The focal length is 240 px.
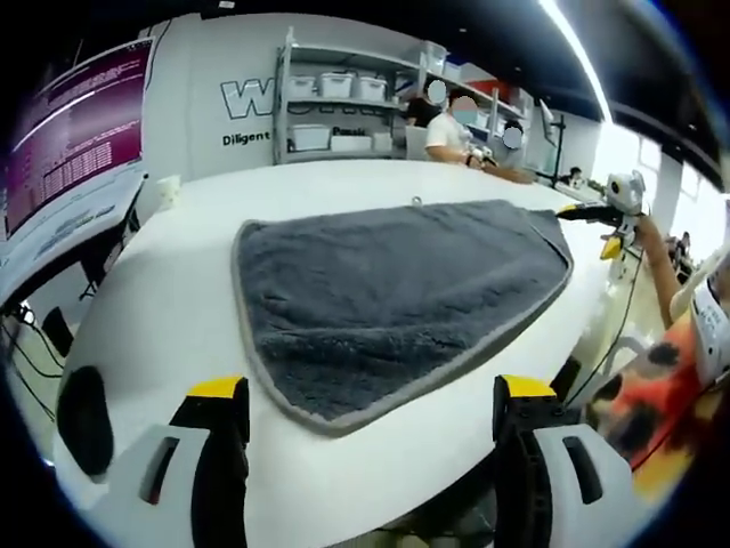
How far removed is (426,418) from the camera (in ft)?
0.424

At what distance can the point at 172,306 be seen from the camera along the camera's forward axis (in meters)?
0.189

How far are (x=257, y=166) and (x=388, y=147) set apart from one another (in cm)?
152.4

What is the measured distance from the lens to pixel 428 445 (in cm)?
11.3

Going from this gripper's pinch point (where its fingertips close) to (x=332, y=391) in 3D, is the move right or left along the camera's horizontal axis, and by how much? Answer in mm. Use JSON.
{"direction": "left", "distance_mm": 21}

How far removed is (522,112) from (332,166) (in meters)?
4.703

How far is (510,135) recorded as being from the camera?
175.0cm

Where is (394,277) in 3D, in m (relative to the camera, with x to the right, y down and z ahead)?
(0.025, 0.004, 0.250)

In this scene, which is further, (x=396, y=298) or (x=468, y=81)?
(x=468, y=81)

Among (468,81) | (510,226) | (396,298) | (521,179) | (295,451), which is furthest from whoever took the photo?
(468,81)

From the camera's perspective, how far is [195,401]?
0.070 metres

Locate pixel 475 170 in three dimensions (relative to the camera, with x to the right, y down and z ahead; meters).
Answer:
(0.648, -0.639, 1.299)

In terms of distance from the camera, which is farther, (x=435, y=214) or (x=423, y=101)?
(x=423, y=101)

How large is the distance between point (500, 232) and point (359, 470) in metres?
0.424

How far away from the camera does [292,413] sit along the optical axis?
0.124 metres

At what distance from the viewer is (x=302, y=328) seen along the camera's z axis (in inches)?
7.16

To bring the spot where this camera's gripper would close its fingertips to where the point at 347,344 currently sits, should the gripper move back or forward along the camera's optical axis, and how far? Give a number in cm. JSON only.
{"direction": "forward", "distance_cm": 4.4}

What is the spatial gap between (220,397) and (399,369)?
0.377ft

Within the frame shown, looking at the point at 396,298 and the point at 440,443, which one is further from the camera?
the point at 396,298

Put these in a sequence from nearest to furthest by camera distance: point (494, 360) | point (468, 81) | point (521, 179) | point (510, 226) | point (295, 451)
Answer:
point (295, 451) < point (494, 360) < point (510, 226) < point (521, 179) < point (468, 81)

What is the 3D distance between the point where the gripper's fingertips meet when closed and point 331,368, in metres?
0.041

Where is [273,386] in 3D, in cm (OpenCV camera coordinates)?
(-6.3, 7.3, 13.6)

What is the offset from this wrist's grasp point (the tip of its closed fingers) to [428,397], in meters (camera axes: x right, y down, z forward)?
(0.041, 0.031, 0.018)

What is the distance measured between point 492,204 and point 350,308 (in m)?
0.537

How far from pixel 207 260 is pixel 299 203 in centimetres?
24.6

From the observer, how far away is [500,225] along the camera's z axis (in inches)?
16.86

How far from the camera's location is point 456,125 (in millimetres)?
1475
